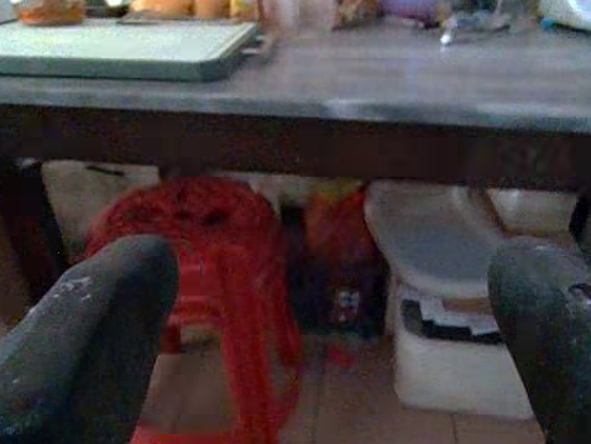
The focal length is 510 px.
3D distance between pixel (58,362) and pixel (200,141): 44.5 cm.
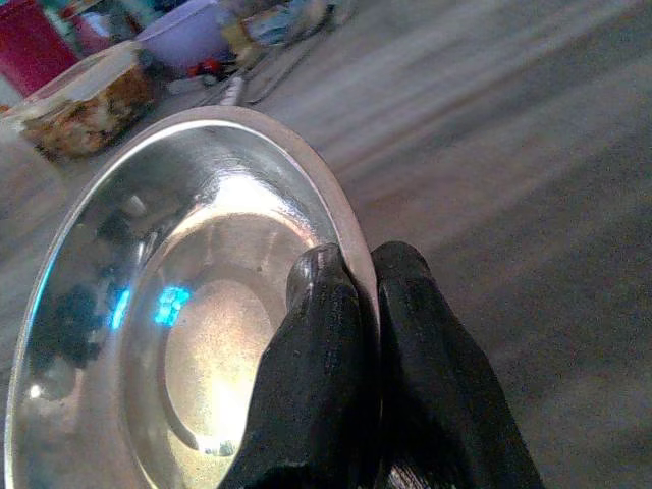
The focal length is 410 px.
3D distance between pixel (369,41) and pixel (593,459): 32.8 cm.
